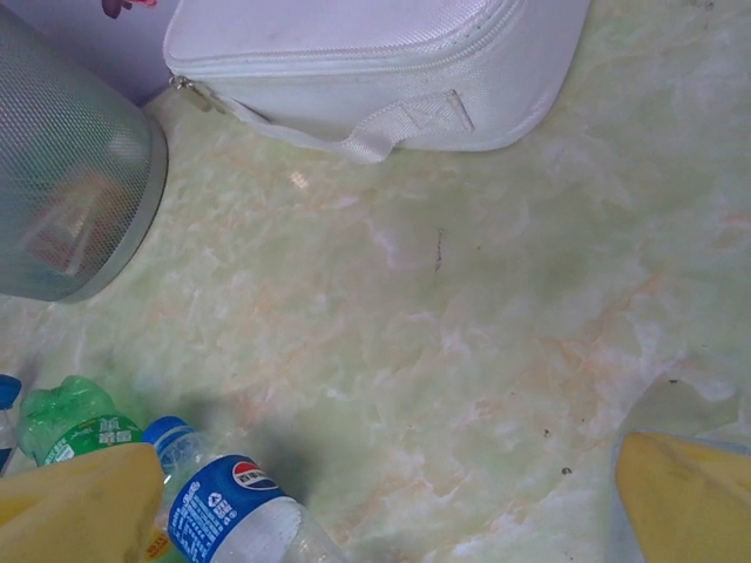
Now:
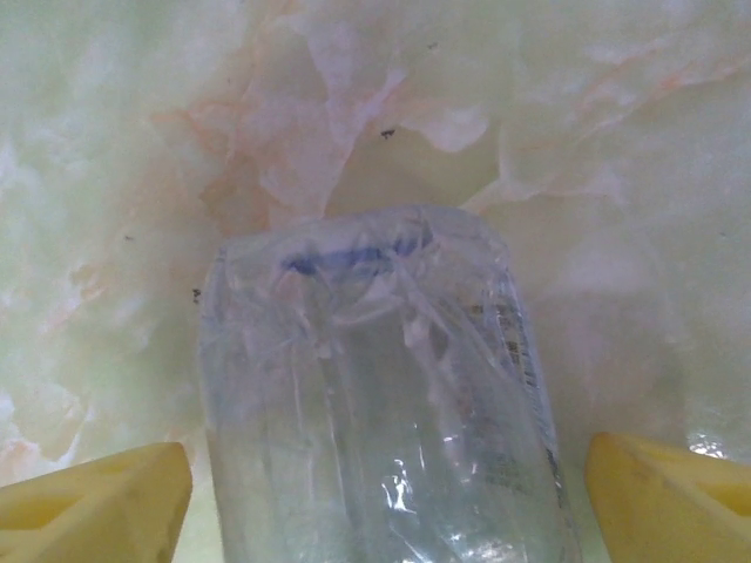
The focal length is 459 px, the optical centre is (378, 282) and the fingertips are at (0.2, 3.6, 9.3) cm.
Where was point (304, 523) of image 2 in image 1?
out of view
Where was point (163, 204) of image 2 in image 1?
[537, 382]
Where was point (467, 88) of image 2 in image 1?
[724, 371]
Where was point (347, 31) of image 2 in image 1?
[657, 327]
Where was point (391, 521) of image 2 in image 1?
out of view
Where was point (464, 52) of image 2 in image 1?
[724, 353]
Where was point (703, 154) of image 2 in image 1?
out of view
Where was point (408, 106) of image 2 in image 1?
[687, 371]
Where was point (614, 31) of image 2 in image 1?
out of view
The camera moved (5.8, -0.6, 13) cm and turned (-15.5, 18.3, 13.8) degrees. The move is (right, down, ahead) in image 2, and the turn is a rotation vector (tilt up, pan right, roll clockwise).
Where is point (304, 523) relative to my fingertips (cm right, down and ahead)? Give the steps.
In image 1: out of view, so can't triangulate
Depth by eye ≈ 8.0 cm
Right of the camera = (x − centre x) × depth / focal length = (304 − 378) × 8.0 / 459 = -1.3 cm
Down from the camera = (y − centre y) × depth / focal length = (523 − 282) × 8.0 / 459 = 4.2 cm
From the fingertips = (right, down, depth) − fingertips = (-1.3, 4.2, 8.0) − (0.2, 3.6, 9.3) = (-1.5, 0.6, -1.3) cm
Between the fingers? yes
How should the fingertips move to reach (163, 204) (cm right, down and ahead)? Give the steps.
In image 1: (537, 382)
Lens distortion: small
Corrected for the turn = (537, 382) rotated by (15.5, -18.3, -13.8) degrees = (387, 234)
Shift in x = 387 − 163 = 224 px
Pixels from centre = 387 − 378 = 9 px
Depth = (focal length × move right − pixels from centre × move ahead) / shift = (459 × 5.8 − 9 × 13) / 224 = (2662.2 − 117) / 224 = 2545.2 / 224 = 11.4 cm
Right of the camera = (x − centre x) × depth / focal length = (163 − 378) × 11.4 / 459 = -5.3 cm
Down from the camera = (y − centre y) × depth / focal length = (204 − 282) × 11.4 / 459 = -1.9 cm
From the fingertips = (right, down, depth) − fingertips = (-5.3, -1.9, 11.4) − (0.2, 3.6, 9.3) = (-5.5, -5.5, 2.1) cm
Between the fingers? no
